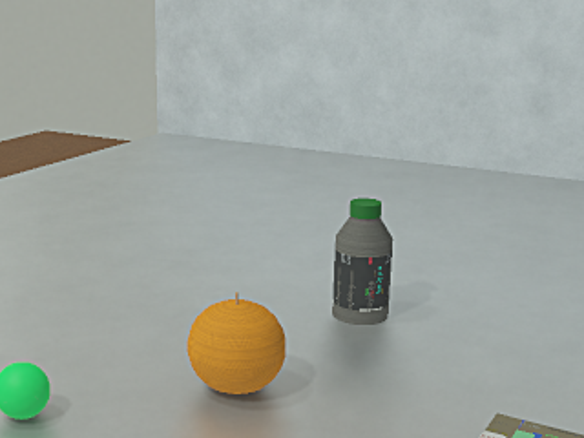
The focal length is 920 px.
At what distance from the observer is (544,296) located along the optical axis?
1.01m

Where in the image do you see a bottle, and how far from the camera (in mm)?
(362,265), 900 mm

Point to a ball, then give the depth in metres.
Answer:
(22, 391), 0.681 metres

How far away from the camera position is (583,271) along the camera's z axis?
1.09 meters

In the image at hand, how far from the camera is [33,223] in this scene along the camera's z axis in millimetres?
1224

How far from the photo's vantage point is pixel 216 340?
2.388 feet

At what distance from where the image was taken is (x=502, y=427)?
2.001 feet

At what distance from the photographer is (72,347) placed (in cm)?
83.8

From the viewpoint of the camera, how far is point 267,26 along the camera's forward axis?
1697 millimetres

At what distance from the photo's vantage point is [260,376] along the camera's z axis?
0.74 meters
